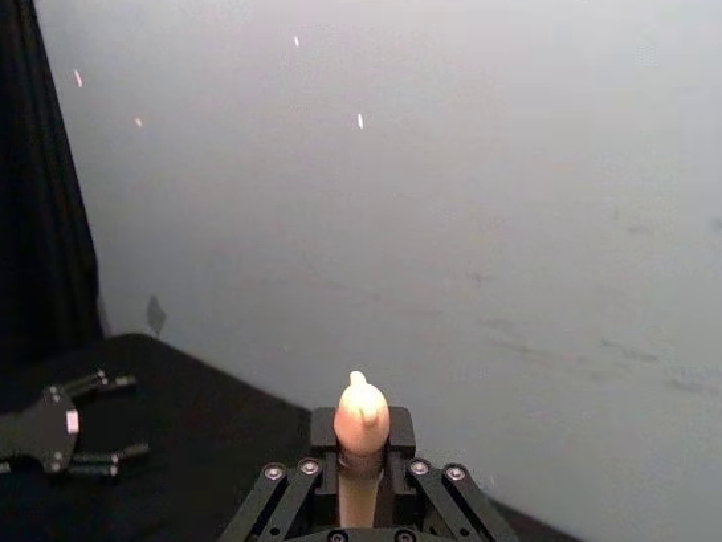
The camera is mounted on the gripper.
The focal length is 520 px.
**Question:** What's the camera's distance to the spot at pixel [51, 233]?
**Answer:** 92 cm.

**Question:** What's the camera's distance to the spot at pixel [202, 437]?
**Answer:** 62 cm.

**Question:** What's the camera's distance to the spot at pixel [408, 261]?
**Answer:** 51 cm.

**Question:** What's the camera's distance to the spot at pixel [188, 432]?
**Answer:** 63 cm.

**Question:** What's the camera's distance to the spot at pixel [477, 39]?
**Answer:** 41 cm.

